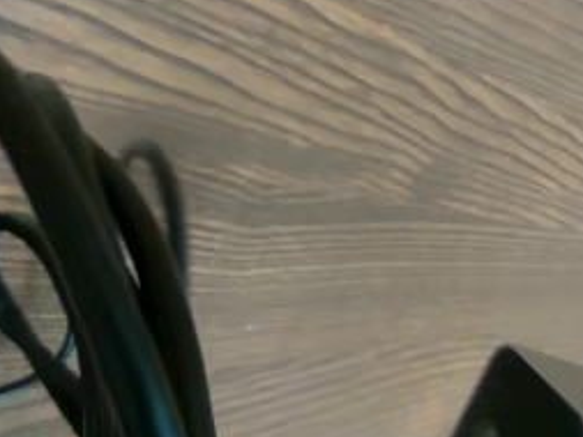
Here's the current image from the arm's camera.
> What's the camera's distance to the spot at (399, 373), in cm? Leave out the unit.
49
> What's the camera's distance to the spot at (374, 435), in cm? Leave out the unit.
51
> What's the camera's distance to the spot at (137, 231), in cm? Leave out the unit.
9
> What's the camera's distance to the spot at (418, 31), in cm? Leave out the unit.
33
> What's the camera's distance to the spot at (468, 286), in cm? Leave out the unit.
50
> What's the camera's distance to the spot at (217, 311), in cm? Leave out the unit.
32
